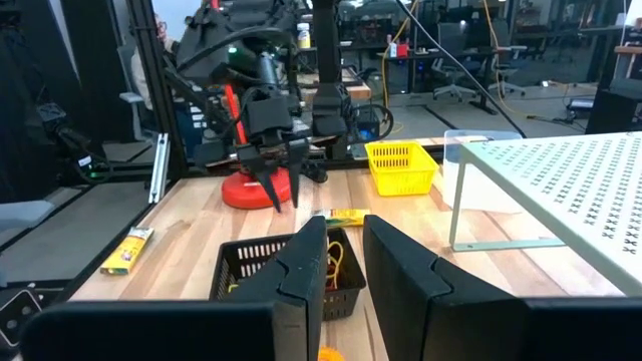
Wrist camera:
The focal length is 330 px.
**which is nearer, the point at [426, 69] or the point at [287, 18]**
point at [287, 18]

**Seen from the camera, which is farther off, the point at [506, 31] or the point at [537, 282]?**
point at [506, 31]

**How far from the point at [537, 282] is the point at [187, 222] in m?**
0.518

**Say which is more distant from the camera: the point at [102, 105] or the point at [187, 222].**
point at [102, 105]

